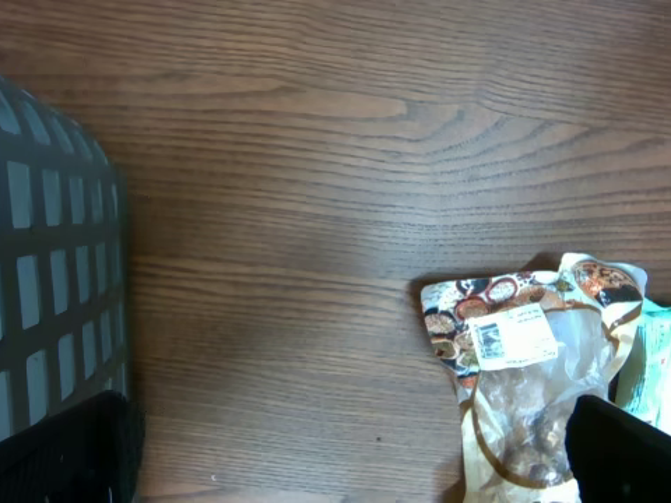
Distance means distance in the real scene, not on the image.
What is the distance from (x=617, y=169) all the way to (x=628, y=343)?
121 millimetres

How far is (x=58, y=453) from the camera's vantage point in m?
0.075

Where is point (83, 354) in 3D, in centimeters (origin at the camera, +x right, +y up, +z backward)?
(-11.9, -4.9, -21.8)

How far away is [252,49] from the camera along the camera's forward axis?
0.986 ft

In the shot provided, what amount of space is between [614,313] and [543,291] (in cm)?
5.0

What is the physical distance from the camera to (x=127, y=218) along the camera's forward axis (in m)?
0.305

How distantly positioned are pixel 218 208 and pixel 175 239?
0.119ft

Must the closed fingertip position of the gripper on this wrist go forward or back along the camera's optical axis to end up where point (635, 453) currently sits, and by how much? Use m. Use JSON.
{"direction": "back", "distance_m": 0.024}

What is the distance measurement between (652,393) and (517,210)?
15.5 centimetres

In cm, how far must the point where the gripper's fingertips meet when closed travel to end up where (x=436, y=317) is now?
21.0

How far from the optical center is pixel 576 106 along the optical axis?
30.8 cm

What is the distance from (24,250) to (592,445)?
18.7cm

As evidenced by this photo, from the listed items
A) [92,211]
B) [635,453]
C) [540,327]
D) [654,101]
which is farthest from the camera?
[654,101]

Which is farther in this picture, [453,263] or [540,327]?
[453,263]

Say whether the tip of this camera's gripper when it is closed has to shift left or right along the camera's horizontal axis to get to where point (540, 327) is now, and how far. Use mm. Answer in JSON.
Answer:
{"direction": "right", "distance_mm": 129}

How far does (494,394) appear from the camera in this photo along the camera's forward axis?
30.1 cm

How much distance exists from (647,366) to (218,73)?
347 millimetres

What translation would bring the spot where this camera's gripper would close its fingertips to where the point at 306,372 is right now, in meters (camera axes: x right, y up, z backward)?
(-0.023, -0.051, -0.226)

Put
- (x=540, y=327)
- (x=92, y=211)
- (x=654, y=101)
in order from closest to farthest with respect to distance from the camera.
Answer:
(x=92, y=211) → (x=540, y=327) → (x=654, y=101)

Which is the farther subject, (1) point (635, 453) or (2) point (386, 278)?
(2) point (386, 278)

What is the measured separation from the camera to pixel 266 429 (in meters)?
0.325

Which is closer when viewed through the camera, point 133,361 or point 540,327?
point 540,327

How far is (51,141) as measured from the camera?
19.6cm

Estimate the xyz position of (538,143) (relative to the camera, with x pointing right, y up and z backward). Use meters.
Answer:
(0.141, 0.075, -0.310)

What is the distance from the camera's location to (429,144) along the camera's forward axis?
0.309 m

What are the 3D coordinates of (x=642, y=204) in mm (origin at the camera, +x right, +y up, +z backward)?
(220, 34, -315)

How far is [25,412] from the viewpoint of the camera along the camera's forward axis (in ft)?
0.548
